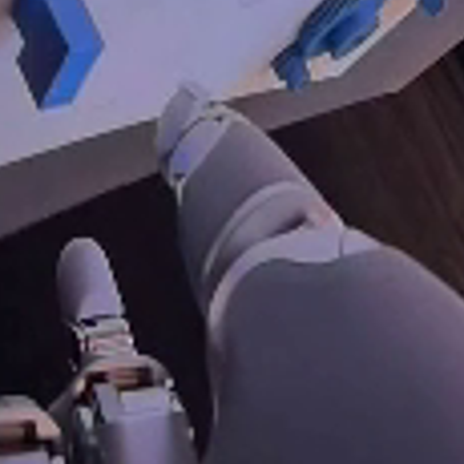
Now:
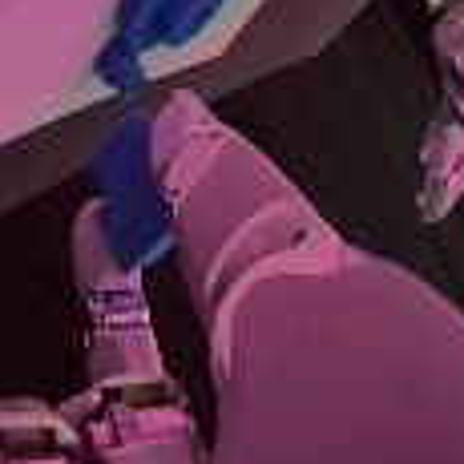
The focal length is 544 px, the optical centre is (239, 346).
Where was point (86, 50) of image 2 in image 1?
[270, 51]
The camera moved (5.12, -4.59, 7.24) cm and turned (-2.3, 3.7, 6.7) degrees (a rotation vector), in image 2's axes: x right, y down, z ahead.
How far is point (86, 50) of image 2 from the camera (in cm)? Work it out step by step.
In image 1: (270, 51)
Lens distortion: too large to triangulate
Depth: about 22.8 cm
